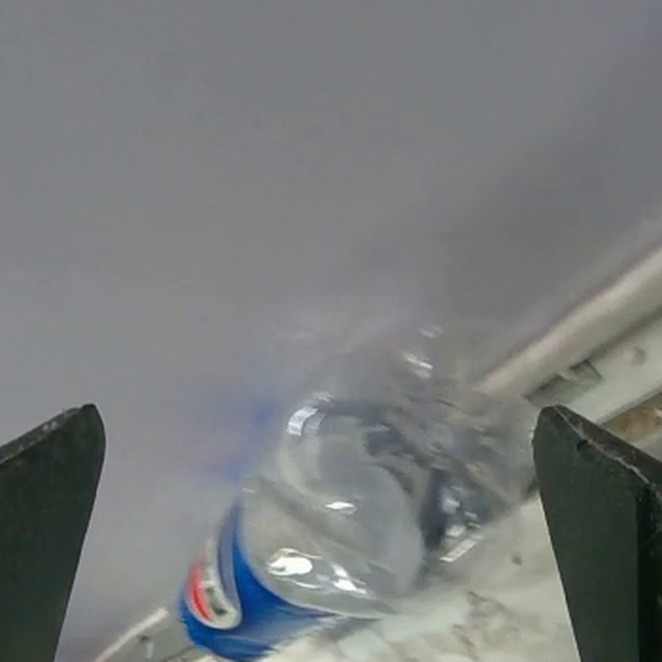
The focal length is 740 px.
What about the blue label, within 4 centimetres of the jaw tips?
No

